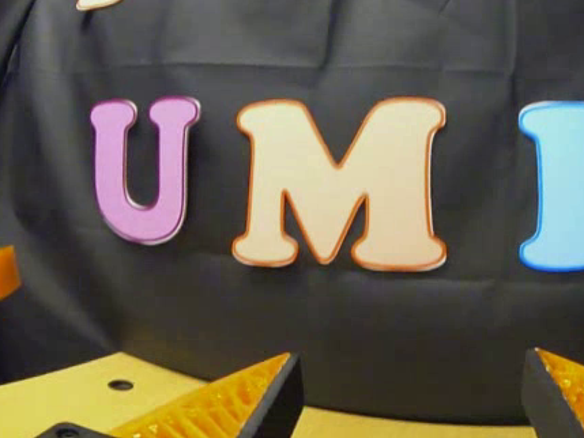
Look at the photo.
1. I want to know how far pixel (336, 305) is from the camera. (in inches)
Approximately 29.3 in.
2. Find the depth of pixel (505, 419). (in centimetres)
Approximately 63.5 cm.
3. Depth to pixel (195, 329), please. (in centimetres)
Approximately 84.2 cm.
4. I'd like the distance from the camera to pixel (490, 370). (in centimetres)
Approximately 64.9 cm.
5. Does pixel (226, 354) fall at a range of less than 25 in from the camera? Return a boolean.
False
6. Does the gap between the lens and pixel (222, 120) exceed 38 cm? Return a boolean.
True
